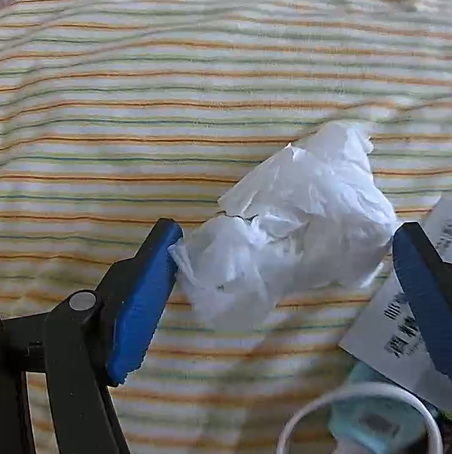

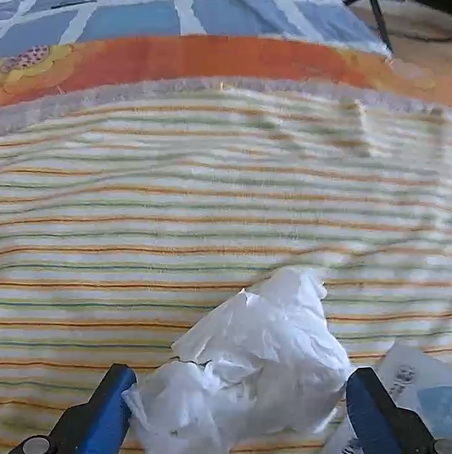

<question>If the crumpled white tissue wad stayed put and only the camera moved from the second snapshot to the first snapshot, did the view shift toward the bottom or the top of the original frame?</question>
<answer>the bottom</answer>
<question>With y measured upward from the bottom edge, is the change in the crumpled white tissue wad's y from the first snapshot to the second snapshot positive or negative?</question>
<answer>negative</answer>
